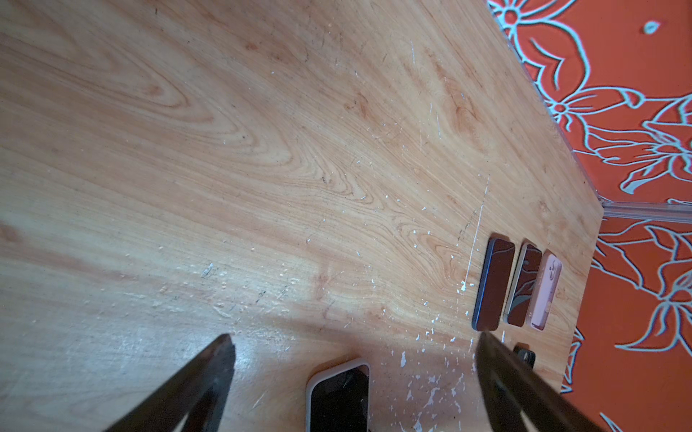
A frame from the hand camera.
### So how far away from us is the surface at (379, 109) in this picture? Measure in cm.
Approximately 27.2 cm.

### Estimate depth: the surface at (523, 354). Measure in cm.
Roughly 49.3 cm from the viewpoint.

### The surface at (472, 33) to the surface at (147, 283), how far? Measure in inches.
Around 18.1 in.

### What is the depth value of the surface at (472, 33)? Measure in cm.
That's 34.4 cm.

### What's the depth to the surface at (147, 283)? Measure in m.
Maybe 0.177 m.

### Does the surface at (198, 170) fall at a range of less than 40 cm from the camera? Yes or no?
yes

